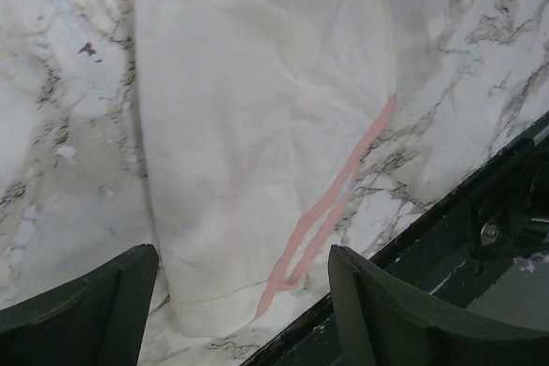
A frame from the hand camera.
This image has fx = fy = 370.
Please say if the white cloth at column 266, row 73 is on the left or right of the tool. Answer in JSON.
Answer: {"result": "right"}
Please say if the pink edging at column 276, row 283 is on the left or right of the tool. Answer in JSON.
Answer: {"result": "right"}
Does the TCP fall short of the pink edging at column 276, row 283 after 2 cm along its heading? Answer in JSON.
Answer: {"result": true}
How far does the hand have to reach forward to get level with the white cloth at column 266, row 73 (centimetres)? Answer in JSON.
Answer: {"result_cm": 11.0}
